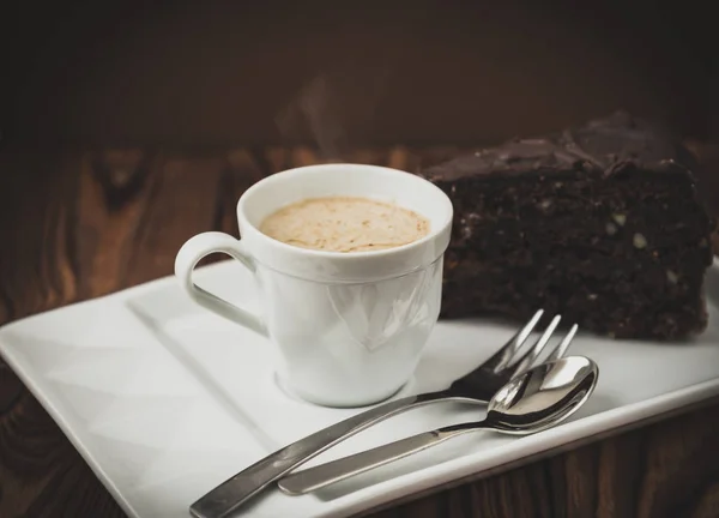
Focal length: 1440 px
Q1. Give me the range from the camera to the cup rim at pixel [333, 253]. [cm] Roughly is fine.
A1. roughly 44 centimeters

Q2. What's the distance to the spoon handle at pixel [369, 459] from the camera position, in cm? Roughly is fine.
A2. roughly 43 centimeters

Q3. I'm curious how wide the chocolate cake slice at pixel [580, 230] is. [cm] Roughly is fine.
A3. roughly 7 centimeters

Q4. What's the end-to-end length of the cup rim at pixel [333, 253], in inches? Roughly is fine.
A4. roughly 3 inches

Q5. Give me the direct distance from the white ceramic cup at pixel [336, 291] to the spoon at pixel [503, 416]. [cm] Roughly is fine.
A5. roughly 7 centimeters

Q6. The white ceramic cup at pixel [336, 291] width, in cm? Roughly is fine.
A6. roughly 7 centimeters

